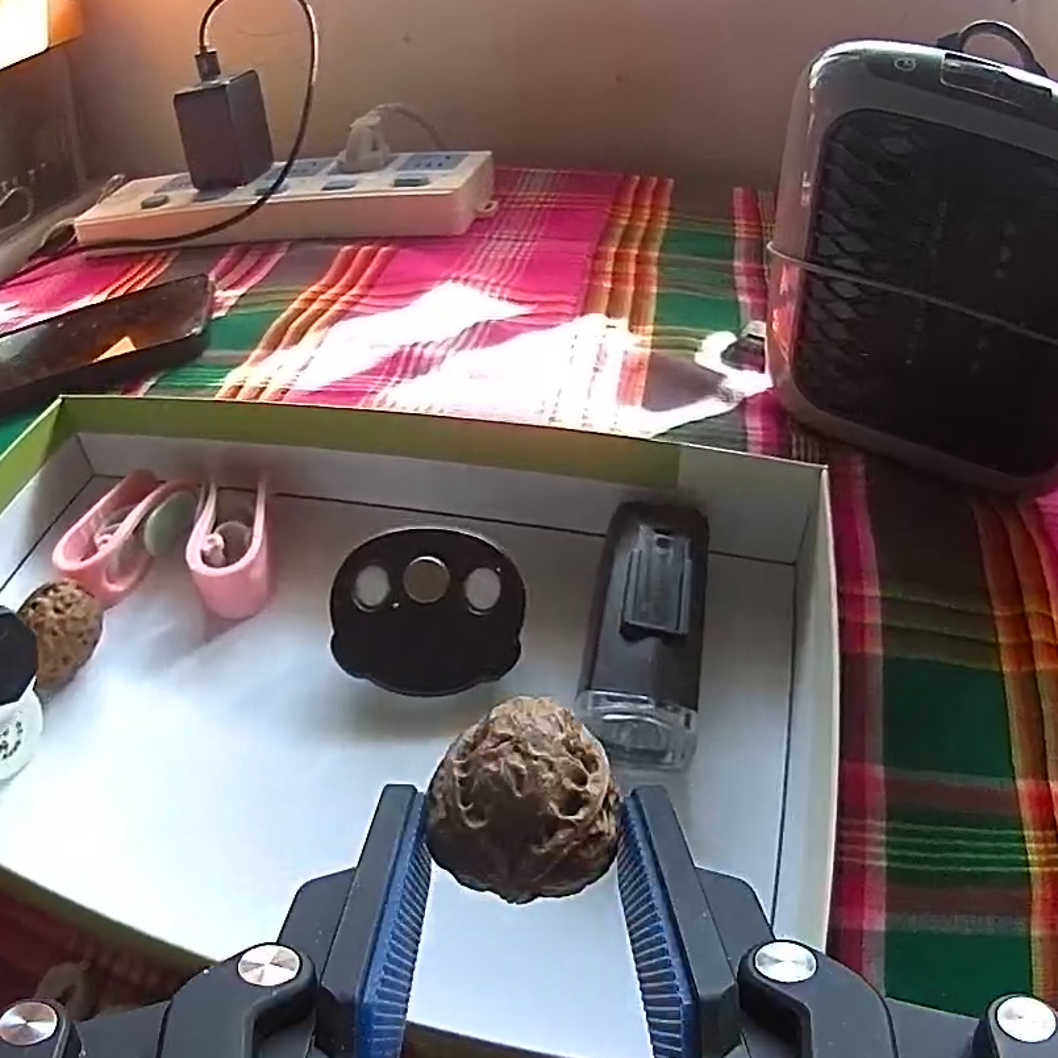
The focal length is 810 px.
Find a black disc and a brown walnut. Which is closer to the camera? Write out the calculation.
Black disc: pixel (427, 608), depth ≈ 18.8 cm
Brown walnut: pixel (525, 796), depth ≈ 10.4 cm
Compare the depths: 10.4 < 18.8
Closer to the camera: brown walnut
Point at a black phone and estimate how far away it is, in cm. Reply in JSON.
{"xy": [59, 357], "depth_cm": 30.7}
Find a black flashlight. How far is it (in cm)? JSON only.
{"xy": [645, 604], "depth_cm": 17.9}
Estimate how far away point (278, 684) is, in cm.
19.6
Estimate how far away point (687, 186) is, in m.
0.428
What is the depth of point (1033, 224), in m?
0.167
